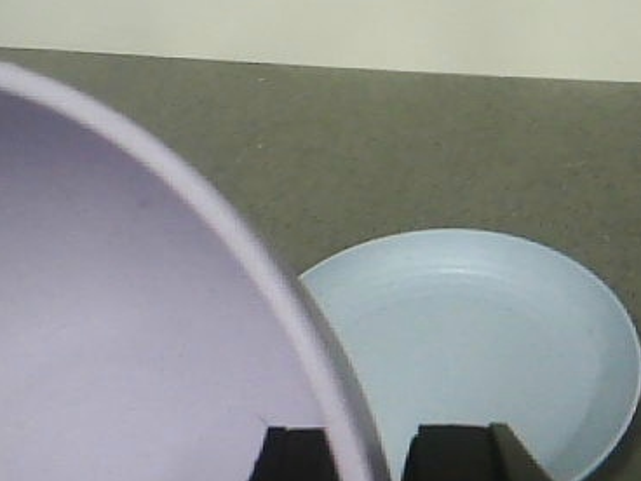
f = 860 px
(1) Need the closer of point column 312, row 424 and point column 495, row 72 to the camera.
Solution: point column 312, row 424
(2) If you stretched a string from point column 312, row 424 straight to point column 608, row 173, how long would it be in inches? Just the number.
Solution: 21.7
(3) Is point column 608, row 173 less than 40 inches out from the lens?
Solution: Yes.
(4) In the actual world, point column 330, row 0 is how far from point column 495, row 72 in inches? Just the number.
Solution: 6.6
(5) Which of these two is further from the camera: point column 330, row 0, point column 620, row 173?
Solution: point column 330, row 0
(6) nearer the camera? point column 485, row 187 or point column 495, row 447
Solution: point column 495, row 447
